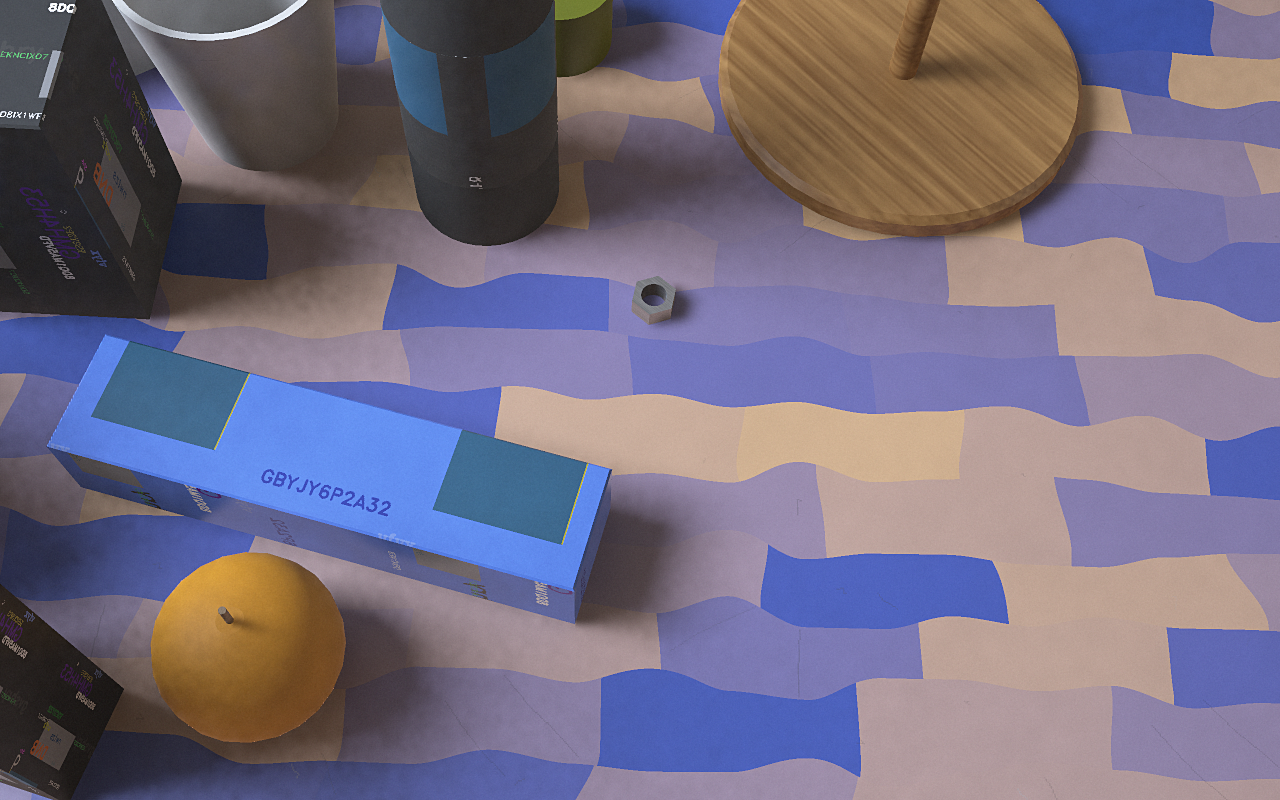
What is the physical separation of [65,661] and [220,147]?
230 mm

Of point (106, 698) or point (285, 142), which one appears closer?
point (106, 698)

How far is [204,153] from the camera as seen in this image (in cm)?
57.1

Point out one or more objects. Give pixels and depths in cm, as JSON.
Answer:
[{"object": "box", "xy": [336, 477], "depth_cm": 46.6}]

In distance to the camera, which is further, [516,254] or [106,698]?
[516,254]

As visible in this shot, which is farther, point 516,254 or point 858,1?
point 858,1

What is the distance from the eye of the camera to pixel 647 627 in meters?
0.485

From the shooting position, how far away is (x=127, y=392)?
1.566ft

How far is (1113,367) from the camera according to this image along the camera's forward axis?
1.773 feet

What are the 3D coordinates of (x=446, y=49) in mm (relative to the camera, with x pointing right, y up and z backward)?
(-64, 117, -450)

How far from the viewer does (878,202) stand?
1.822 ft

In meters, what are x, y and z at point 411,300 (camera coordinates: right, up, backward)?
(-0.092, 0.040, -0.542)

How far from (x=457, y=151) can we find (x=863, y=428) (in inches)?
7.37

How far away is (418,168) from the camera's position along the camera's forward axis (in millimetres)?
528

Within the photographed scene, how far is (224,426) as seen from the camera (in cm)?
47.3

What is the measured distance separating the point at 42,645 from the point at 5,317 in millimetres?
183

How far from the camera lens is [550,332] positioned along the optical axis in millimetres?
538

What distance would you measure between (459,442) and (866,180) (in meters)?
0.209
